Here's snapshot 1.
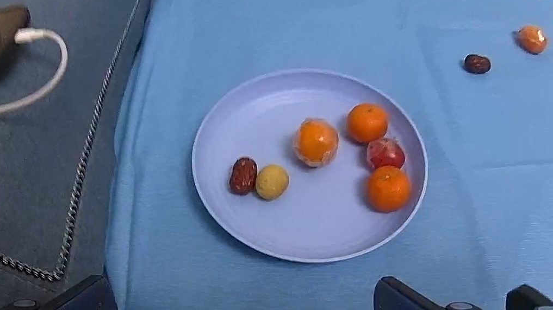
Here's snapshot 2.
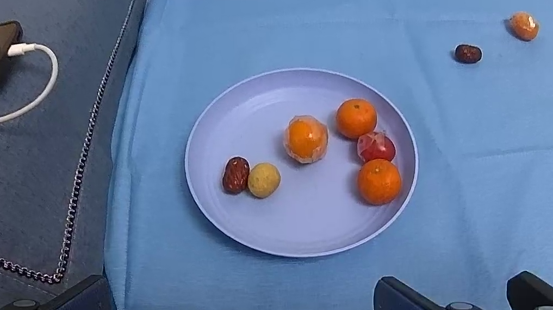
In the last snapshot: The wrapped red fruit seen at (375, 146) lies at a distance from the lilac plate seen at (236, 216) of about 13 centimeters.
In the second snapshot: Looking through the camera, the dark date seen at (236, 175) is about 34 centimeters away.
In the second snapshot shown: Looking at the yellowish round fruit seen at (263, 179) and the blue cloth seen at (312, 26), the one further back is the blue cloth.
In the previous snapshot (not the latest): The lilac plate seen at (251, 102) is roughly 20 centimeters across.
